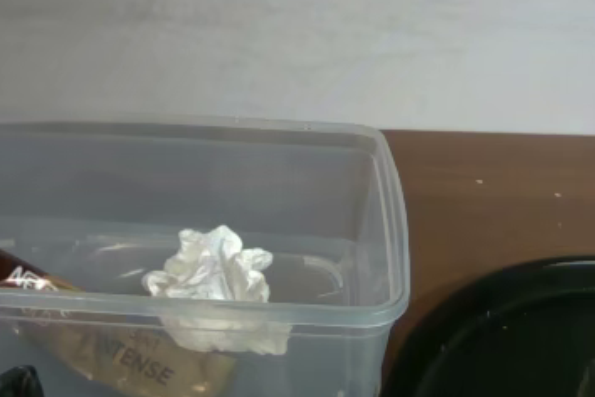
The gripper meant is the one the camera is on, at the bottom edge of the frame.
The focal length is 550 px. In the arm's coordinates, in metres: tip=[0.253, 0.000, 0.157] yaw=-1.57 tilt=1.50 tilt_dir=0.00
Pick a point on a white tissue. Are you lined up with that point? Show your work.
White tissue: at (215, 268)
Going straight down, the gripper lands: below the image
Gap right in the image ≈ -0.053 m
Gap up in the image ≈ 0.189 m
Image right, in the arm's axes = (cos(yaw), sin(yaw)) = (cos(-1.57), sin(-1.57)) = (0.001, -1.000)
Image up, in the arm's axes = (-sin(yaw), cos(yaw)) = (1.000, 0.001)
Move = gap right × image right + gap up × image up = -0.053 × (0.001, -1.000) + 0.189 × (1.000, 0.001) = (0.189, 0.053) m
Target = tip + move = (0.253, 0.000) + (0.189, 0.053) = (0.442, 0.053) m
Length of the move = √(0.189² + 0.053²) = 0.196 m
Lined up (within 0.02 m)? 0.196 ≥ 0.02, so no
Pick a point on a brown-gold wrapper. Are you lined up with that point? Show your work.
Brown-gold wrapper: at (133, 359)
Going straight down, the gripper lands: below the image
Gap right in the image ≈ -0.077 m
Gap up in the image ≈ 0.109 m
Image right, in the arm's axes = (cos(yaw), sin(yaw)) = (cos(-1.57), sin(-1.57)) = (0.001, -1.000)
Image up, in the arm's axes = (-sin(yaw), cos(yaw)) = (1.000, 0.001)
Move = gap right × image right + gap up × image up = -0.077 × (0.001, -1.000) + 0.109 × (1.000, 0.001) = (0.109, 0.077) m
Target = tip + move = (0.253, 0.000) + (0.109, 0.077) = (0.362, 0.077) m
Length of the move = √(0.109² + 0.077²) = 0.133 m
Lined up (within 0.02 m)? 0.133 ≥ 0.02, so no
